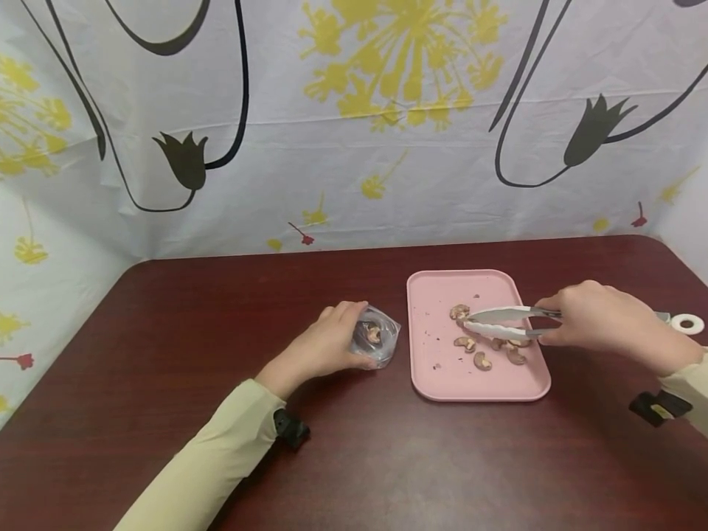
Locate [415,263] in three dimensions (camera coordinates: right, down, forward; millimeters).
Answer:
(114, -4, 644)

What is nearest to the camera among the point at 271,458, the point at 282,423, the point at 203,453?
the point at 203,453

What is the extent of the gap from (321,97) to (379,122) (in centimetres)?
8.5

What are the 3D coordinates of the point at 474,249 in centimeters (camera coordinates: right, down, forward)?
(23.1, -3.4, 66.5)

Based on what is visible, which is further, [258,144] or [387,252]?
[387,252]

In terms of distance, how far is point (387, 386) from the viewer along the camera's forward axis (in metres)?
0.463

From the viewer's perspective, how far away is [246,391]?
36.4cm

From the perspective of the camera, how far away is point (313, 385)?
18.74 inches

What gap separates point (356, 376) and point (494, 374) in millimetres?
182

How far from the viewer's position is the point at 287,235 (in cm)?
64.9

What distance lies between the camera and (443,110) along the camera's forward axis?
0.476 metres

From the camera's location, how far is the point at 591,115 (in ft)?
1.533

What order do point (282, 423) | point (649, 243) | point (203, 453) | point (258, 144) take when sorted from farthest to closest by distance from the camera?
point (649, 243) → point (258, 144) → point (282, 423) → point (203, 453)

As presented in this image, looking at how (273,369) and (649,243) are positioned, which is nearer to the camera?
(273,369)

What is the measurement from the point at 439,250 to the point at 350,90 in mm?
351

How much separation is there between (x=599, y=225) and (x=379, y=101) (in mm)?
462

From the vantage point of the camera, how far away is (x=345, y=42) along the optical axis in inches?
16.25

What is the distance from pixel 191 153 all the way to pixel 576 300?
1.809ft

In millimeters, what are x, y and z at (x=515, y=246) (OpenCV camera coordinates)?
(307, -39, 654)

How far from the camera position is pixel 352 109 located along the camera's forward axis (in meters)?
0.472

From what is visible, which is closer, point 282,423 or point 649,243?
point 282,423

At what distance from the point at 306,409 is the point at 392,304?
0.209 metres

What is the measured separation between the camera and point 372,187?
57.4 centimetres
